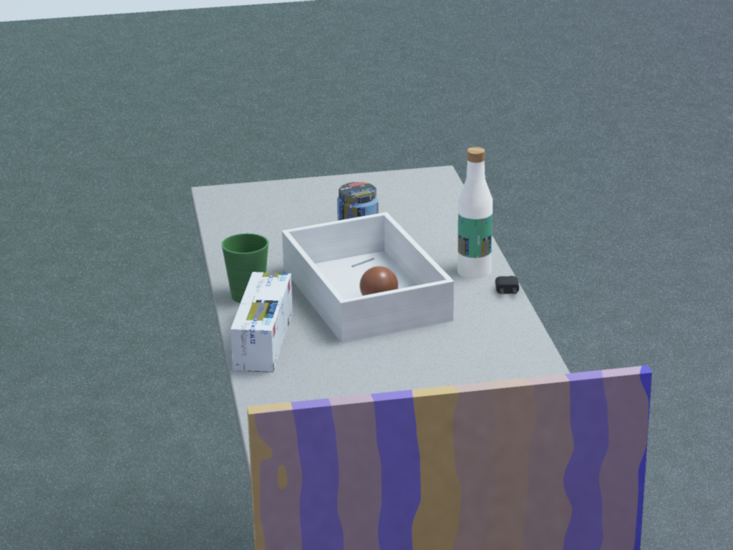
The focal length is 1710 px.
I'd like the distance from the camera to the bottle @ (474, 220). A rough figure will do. It's about 3.0 m away.
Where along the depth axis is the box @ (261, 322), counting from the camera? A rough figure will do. The box @ (261, 322) sits about 2.7 m away.
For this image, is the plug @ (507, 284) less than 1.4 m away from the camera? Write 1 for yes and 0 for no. 0
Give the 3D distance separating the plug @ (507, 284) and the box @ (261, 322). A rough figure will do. Estimated: 0.5 m.
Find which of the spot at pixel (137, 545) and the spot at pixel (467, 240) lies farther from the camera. The spot at pixel (137, 545) is the farther one.
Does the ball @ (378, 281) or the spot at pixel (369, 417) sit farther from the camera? The ball @ (378, 281), I'd say.
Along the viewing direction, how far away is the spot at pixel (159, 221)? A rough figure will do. It's about 5.4 m away.
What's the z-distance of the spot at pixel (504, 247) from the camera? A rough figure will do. Estimated at 5.2 m.
